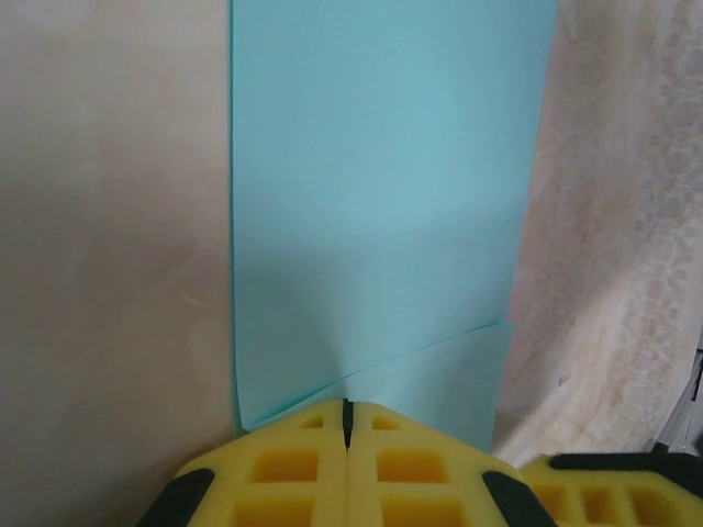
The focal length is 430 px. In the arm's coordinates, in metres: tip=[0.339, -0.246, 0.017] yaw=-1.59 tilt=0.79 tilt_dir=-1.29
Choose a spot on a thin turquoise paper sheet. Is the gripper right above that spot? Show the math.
Thin turquoise paper sheet: at (387, 114)
Going straight down, the gripper lands at: (337, 418)
Gap right in the image: about 0.013 m
Gap up in the image: about 0.065 m
Image right, in the arm's axes = (cos(yaw), sin(yaw)) = (cos(-1.59), sin(-1.59)) = (-0.019, -1.000)
Image up, in the arm's axes = (-sin(yaw), cos(yaw)) = (1.000, -0.019)
Move = gap right * image right + gap up * image up = 0.013 * (-0.019, -1.000) + 0.065 * (1.000, -0.019) = (0.065, -0.014) m
Goal = tip + move = (0.339, -0.246) + (0.065, -0.014) = (0.404, -0.260) m
Distance to move = sqrt(0.065^2 + (-0.014)^2) = 0.066 m
Lined up (within 0.02 m)? 0.066 >= 0.02, so no
